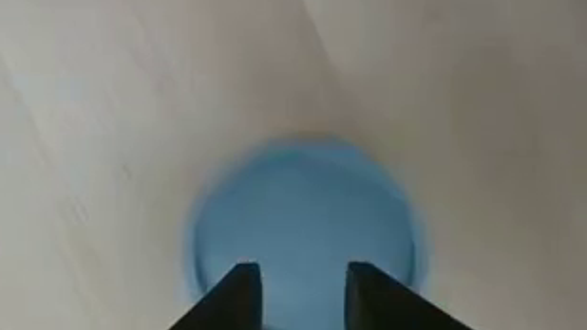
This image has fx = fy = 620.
Check whether the distance from the camera to the spot at (6, 190) exceeds 3.5 inches.
Yep.
Check whether the distance from the camera to the spot at (570, 192) exceeds 3.9 inches.
Yep.
Check whether the distance from the camera to the spot at (586, 150) exceeds 4.3 inches.
Yep.
Check whether the distance from the camera to the spot at (179, 291) exceeds 10 inches.
Nope.
Check whether the distance from the camera to the spot at (219, 260) exceeds 3 inches.
Yep.
Check whether the distance from the camera to the spot at (538, 36) exceeds 3 inches.
Yep.
How far is the spot at (586, 150) from the spot at (570, 192)?
About 0.5 inches, straight-line.
Estimate the distance between the camera and the spot at (511, 186).
Looks like 7.4 inches.
